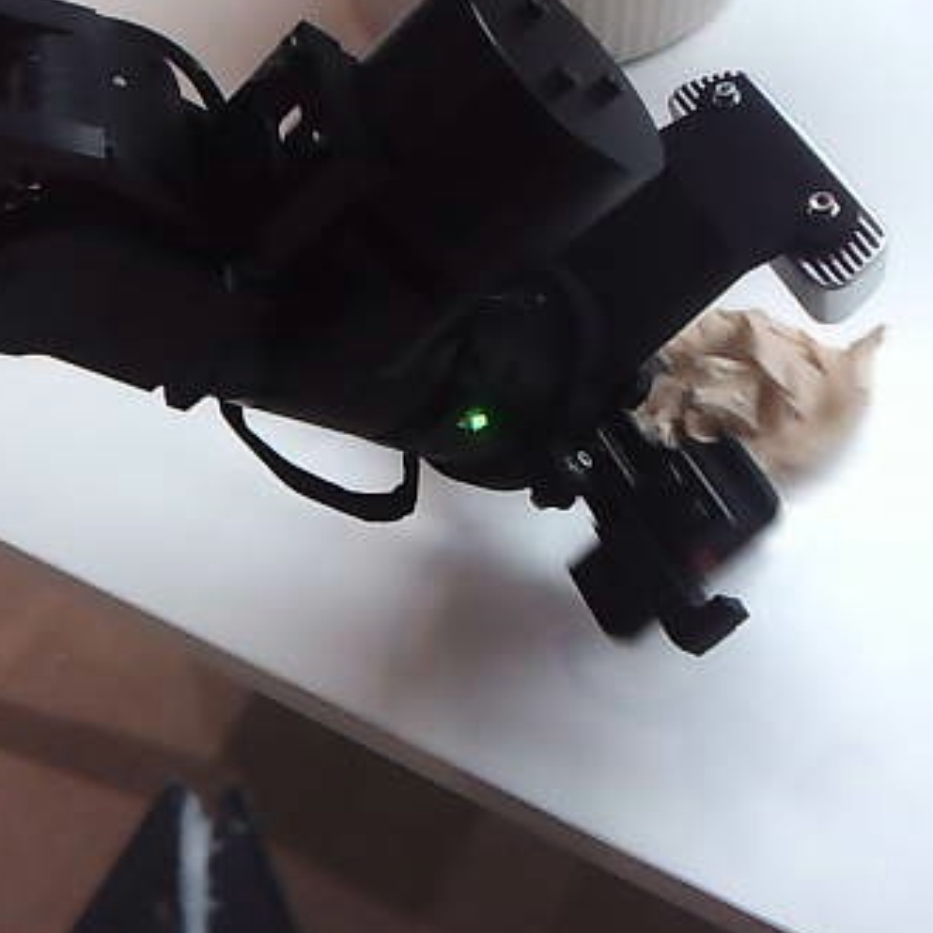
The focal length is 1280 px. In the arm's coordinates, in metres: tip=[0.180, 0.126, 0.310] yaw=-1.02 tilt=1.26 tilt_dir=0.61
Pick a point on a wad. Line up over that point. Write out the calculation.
Wad: pixel (768, 387)
Where the gripper would land: below the picture
Offset right in the picture ~ 0.107 m
Offset up in the picture ~ 0.220 m
Picture right, in the arm's axes = (cos(yaw), sin(yaw)) = (cos(-1.02), sin(-1.02)) = (0.523, -0.852)
Picture up, in the arm's axes = (-sin(yaw), cos(yaw)) = (0.852, 0.523)
Move = offset right * picture right + offset up * picture up = 0.107 * (0.523, -0.852) + 0.220 * (0.852, 0.523) = (0.243, 0.024) m
New position = tip + move = (0.180, 0.126) + (0.243, 0.024) = (0.423, 0.150) m
Length of the move = sqrt(0.243**2 + 0.024**2) = 0.244 m
Lined up before the move (within 0.02 m)? 0.244 >= 0.02, so no
